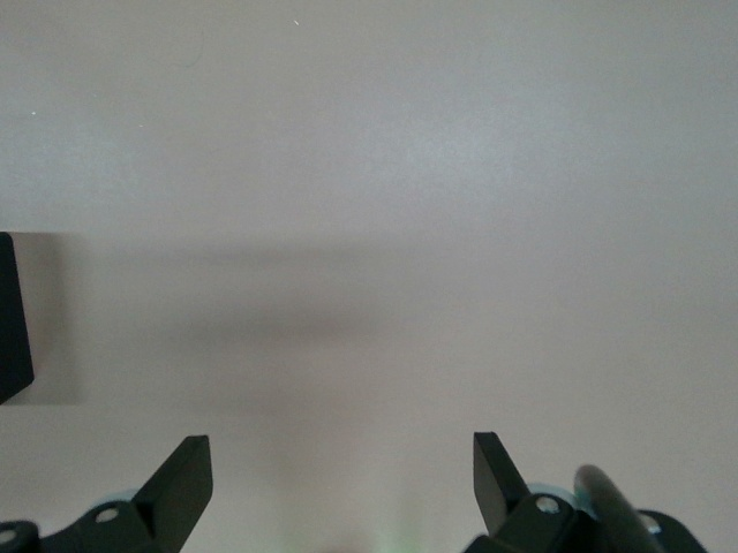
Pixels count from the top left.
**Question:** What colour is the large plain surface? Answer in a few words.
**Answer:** Light grey

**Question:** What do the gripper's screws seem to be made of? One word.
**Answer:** Metal

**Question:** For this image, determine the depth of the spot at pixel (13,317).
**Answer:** Approx. 59.9 cm.

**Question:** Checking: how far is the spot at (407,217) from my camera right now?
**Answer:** Approx. 58.8 cm.

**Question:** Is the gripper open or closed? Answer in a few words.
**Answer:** It is open

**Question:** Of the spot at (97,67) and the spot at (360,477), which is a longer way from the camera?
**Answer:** The spot at (360,477).

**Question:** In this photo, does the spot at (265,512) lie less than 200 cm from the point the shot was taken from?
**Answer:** Yes.

